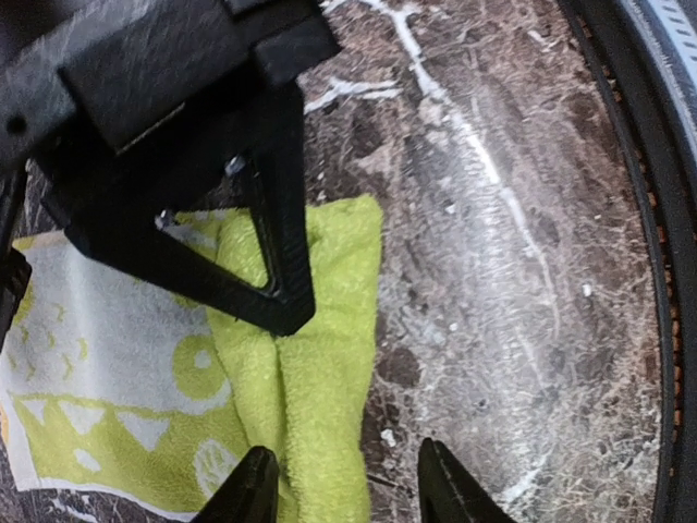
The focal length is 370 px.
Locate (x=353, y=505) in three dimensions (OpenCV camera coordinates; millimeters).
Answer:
(5, 77, 102)

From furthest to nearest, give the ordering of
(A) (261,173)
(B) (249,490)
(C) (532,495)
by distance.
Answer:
(C) (532,495) > (A) (261,173) > (B) (249,490)

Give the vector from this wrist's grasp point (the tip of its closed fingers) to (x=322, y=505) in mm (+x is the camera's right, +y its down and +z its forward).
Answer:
(-8, 21, 6)

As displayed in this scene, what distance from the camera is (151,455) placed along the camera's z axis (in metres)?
0.131

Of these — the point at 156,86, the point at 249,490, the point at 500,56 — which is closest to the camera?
the point at 156,86

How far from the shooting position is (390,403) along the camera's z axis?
13.9 centimetres

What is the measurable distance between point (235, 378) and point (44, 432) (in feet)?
0.395

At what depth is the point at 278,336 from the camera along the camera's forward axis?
12.3 centimetres

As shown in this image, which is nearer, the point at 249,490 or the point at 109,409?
the point at 249,490

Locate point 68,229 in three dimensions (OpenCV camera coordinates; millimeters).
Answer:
(-58, -7, 66)

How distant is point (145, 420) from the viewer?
0.133 metres

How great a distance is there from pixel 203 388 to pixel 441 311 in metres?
0.098

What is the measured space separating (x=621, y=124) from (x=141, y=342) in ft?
0.817

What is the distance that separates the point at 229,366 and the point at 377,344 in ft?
0.186

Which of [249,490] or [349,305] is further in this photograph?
[349,305]

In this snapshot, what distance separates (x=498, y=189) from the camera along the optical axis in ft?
0.479

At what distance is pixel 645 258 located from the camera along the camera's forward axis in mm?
136

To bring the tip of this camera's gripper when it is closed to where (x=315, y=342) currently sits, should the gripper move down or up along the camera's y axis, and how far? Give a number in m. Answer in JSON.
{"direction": "up", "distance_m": 0.027}

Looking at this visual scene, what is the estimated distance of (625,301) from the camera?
135 mm

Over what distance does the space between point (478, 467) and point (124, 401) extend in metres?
0.152

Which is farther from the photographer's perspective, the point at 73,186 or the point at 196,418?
the point at 196,418

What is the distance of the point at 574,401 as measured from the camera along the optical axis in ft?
0.432

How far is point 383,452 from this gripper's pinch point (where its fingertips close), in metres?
0.052

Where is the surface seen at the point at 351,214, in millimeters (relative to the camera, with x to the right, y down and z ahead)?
(4, -17, 131)

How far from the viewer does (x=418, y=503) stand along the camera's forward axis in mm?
71

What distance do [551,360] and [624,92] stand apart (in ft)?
0.486

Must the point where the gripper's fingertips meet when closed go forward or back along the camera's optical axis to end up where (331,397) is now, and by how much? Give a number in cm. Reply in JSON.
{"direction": "forward", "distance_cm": 2.1}
